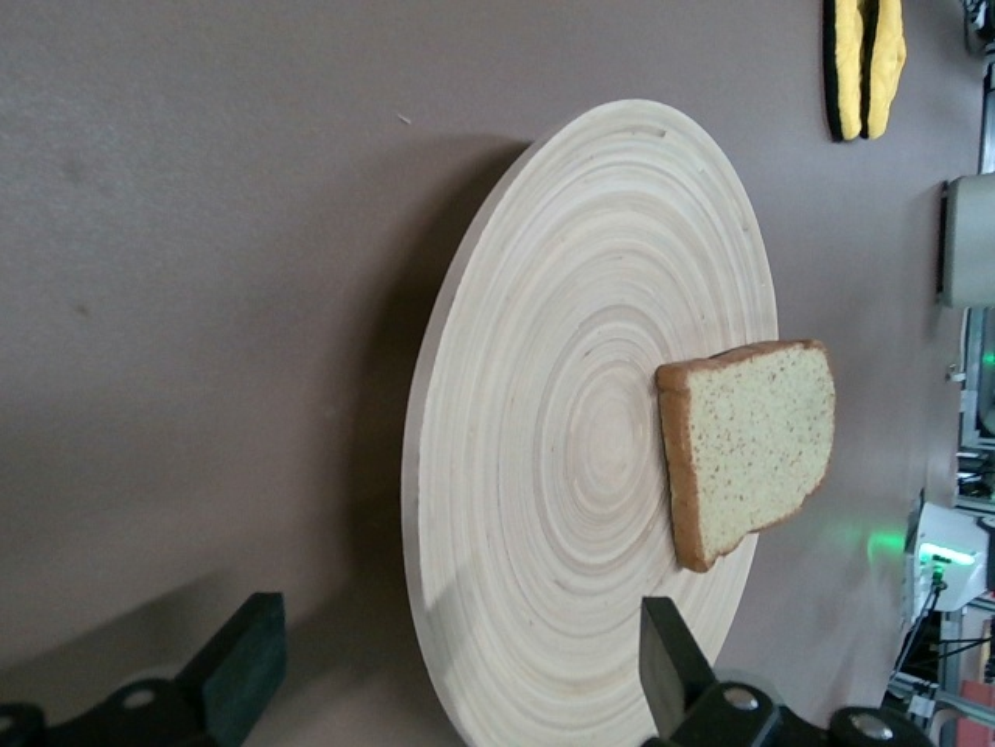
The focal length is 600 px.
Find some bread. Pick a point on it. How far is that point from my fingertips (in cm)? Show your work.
Where the fingertips would meet: at (464, 608), depth ≈ 16.4 cm
Bread: at (748, 413), depth ≈ 34.0 cm
Ahead = object depth - fingertip depth = 34.0 - 16.4 = 17.6 cm
Right of the fingertips ≈ 14.9 cm
Down from the fingertips ≈ -4.4 cm
Total distance = sqrt(ahead^2 + right^2 + down^2) = sqrt(17.6^2 + 14.9^2 + (-4.4)^2) = 23.5 cm
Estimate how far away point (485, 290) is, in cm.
19.2
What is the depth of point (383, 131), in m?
0.197
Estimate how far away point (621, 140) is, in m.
0.239
